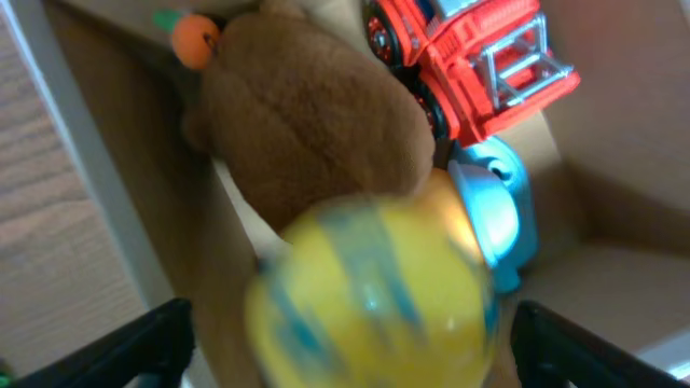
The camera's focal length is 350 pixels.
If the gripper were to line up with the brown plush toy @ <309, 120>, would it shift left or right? left
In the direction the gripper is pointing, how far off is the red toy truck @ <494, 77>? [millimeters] 71
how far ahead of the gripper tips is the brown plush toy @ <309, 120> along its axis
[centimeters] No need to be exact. 3
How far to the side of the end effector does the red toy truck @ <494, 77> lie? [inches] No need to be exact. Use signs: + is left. -2
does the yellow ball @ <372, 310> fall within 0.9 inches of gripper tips yes
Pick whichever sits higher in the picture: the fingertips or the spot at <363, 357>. the fingertips
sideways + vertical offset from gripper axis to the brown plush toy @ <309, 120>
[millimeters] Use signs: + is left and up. [11, 46]
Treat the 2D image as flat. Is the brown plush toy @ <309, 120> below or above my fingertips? above
